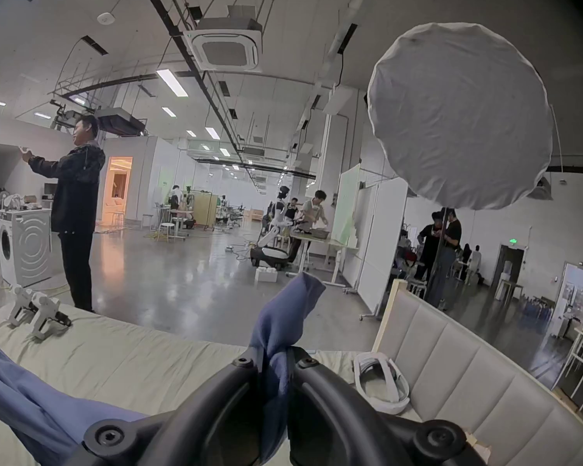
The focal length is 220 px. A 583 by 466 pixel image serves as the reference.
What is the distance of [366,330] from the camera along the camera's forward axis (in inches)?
87.81

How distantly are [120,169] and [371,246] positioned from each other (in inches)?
298.77

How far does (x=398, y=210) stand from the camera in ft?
8.078

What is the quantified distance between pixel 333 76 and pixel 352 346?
5474mm

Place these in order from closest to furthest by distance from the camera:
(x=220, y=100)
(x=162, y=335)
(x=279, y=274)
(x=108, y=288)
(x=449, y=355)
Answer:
(x=449, y=355) < (x=162, y=335) < (x=108, y=288) < (x=279, y=274) < (x=220, y=100)

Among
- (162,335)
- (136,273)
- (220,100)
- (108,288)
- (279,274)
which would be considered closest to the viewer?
(162,335)

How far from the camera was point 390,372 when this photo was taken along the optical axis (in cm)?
64.7

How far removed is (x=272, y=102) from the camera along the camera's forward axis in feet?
20.119

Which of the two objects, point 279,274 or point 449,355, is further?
point 279,274

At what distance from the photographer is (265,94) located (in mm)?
5902

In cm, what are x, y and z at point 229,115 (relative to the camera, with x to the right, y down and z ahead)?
(-201.2, -405.1, 670.5)

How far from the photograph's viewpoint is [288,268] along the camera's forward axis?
4.195m

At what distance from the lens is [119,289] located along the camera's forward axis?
6.461 ft

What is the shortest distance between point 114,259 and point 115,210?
411.5 centimetres

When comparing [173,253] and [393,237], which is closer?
[393,237]

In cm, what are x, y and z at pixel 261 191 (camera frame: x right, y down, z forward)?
(-91.9, -129.8, 682.2)

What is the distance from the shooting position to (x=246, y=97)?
6.039 meters

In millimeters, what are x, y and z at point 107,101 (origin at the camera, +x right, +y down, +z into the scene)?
(-5386, -4252, 4384)

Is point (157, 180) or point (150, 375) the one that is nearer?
point (150, 375)

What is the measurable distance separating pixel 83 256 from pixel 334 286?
11.483ft

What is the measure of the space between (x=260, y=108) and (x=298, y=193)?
9.938ft

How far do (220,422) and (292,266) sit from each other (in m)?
4.340

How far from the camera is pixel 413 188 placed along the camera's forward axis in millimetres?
946
